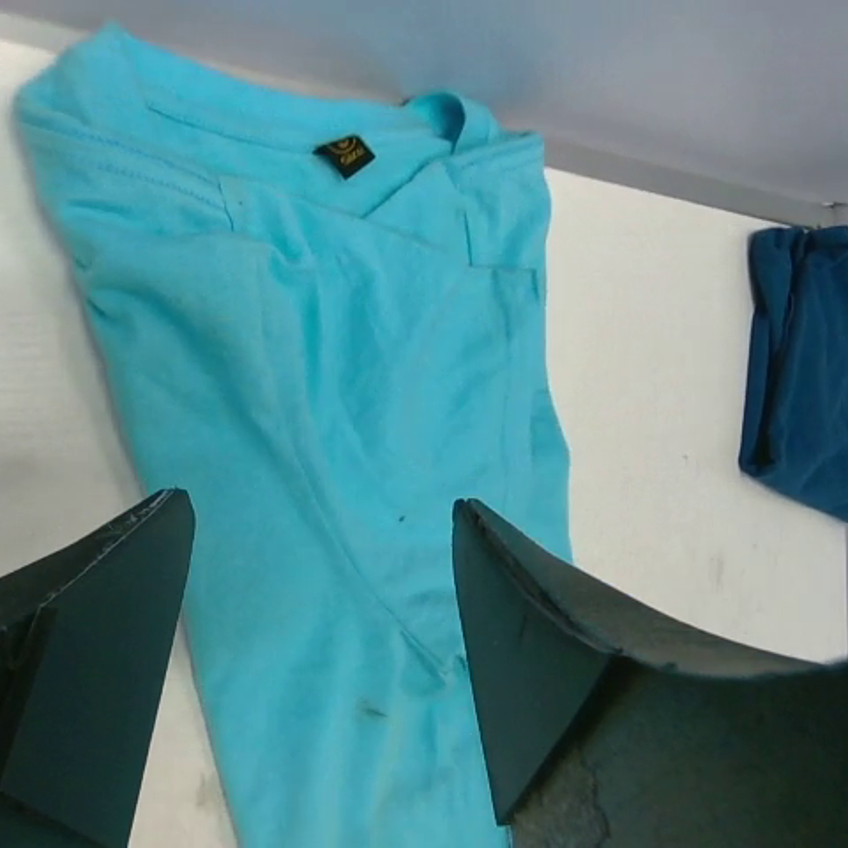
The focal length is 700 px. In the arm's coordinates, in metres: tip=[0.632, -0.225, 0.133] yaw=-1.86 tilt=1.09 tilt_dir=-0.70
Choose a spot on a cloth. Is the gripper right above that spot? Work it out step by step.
Cloth: pixel (320, 340)
Going straight down, the gripper lands at: (142, 496)
Error right in the image ≈ 0.068 m
Error up in the image ≈ 0.061 m
Image right, in the arm's axes = (cos(yaw), sin(yaw)) = (cos(-1.86), sin(-1.86)) = (-0.285, -0.958)
Image up, in the arm's axes = (-sin(yaw), cos(yaw)) = (0.958, -0.285)
Move = error right × image right + error up × image up = 0.068 × (-0.285, -0.958) + 0.061 × (0.958, -0.285) = (0.039, -0.083) m
New position = tip + move = (0.632, -0.225) + (0.039, -0.083) = (0.671, -0.308) m
Length of the move = √(0.039² + (-0.083)²) = 0.092 m
Lined up (within 0.02 m)? 0.092 ≥ 0.02, so no
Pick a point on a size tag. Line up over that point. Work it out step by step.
Size tag: pixel (348, 154)
Going straight down, the gripper lands at: (142, 496)
Error right in the image ≈ 0.079 m
Error up in the image ≈ 0.138 m
Image right, in the arm's axes = (cos(yaw), sin(yaw)) = (cos(-1.86), sin(-1.86)) = (-0.285, -0.958)
Image up, in the arm's axes = (-sin(yaw), cos(yaw)) = (0.958, -0.285)
Move = error right × image right + error up × image up = 0.079 × (-0.285, -0.958) + 0.138 × (0.958, -0.285) = (0.110, -0.115) m
New position = tip + move = (0.632, -0.225) + (0.110, -0.115) = (0.742, -0.340) m
Length of the move = √(0.110² + (-0.115)²) = 0.159 m
Lined up before moving (within 0.02 m)? 0.159 ≥ 0.02, so no
